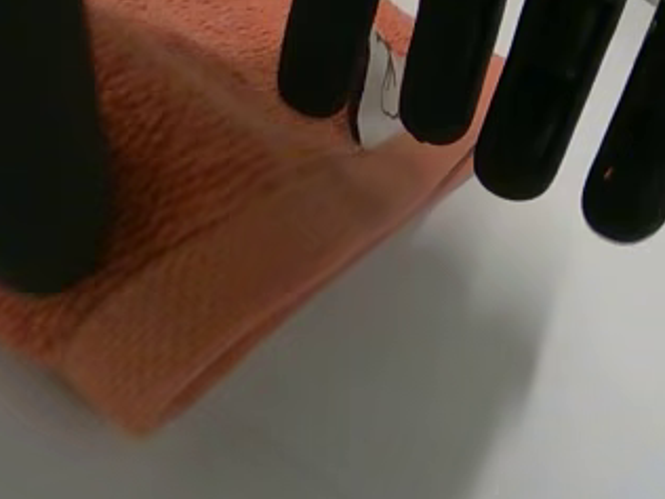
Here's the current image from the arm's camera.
Which has the larger distance to the camera, the surface at (365, 304) or the surface at (38, 474)? Format: JSON
Answer:
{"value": "surface at (365, 304)"}
Which has the larger distance to the camera, the surface at (104, 411) or the surface at (638, 314)? Format: JSON
Answer:
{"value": "surface at (638, 314)"}
Which has the larger distance to the camera, the surface at (445, 363) or the surface at (177, 468)? Format: JSON
Answer:
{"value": "surface at (445, 363)"}
